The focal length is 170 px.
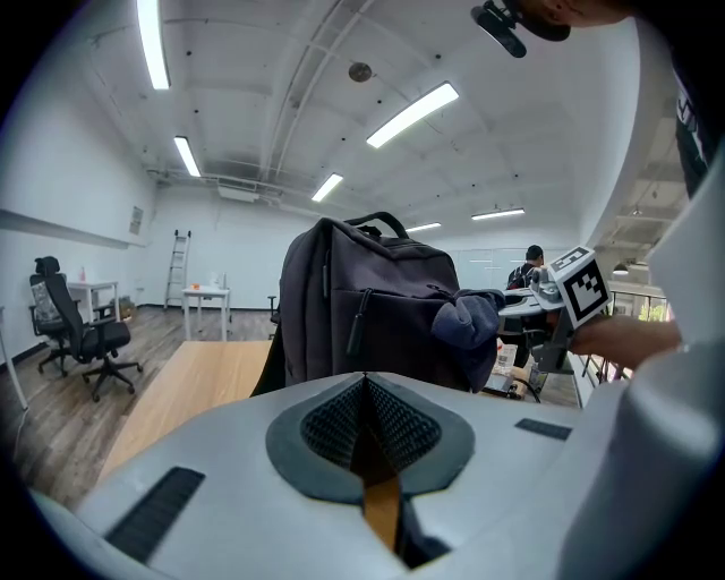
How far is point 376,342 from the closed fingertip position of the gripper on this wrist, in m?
0.044

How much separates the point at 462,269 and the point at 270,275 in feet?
18.070

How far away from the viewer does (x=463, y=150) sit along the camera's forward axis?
245.1 centimetres

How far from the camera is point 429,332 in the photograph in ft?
0.582

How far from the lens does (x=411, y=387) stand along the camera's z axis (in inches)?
3.27

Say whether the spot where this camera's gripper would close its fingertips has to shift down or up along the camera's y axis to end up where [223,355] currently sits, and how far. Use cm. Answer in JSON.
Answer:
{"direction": "down", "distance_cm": 18.6}

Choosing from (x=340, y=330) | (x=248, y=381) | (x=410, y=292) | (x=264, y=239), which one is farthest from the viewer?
(x=264, y=239)

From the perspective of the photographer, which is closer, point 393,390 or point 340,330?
point 393,390

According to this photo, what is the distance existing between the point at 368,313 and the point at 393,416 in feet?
0.292

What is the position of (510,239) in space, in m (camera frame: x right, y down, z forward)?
(4.105, -1.400, 3.820)

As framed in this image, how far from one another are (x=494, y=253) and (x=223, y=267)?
717.1 cm

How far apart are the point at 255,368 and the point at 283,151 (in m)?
3.731

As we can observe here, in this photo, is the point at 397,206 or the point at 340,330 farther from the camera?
the point at 397,206

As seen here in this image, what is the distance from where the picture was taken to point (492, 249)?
418.2 cm

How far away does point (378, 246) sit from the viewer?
0.263 m

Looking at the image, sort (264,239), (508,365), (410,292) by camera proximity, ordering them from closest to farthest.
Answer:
(410,292), (508,365), (264,239)

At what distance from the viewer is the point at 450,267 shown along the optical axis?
0.987ft

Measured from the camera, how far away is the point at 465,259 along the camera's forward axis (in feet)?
15.692

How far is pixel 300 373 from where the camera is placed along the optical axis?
0.506 ft

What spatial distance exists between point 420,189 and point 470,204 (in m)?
1.664

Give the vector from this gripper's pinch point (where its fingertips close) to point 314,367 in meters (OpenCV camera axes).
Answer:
(-0.052, 0.017, 0.034)

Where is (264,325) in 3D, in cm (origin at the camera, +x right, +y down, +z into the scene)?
(-193.7, 71.1, 306.4)

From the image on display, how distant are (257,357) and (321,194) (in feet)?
11.661

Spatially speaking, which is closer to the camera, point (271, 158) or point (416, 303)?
point (416, 303)

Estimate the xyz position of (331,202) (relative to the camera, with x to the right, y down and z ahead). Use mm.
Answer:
(-892, -2460, 4466)

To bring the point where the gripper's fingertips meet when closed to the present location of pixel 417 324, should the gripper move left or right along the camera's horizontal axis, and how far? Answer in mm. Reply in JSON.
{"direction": "right", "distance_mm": 48}

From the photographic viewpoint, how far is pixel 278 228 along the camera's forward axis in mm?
4121
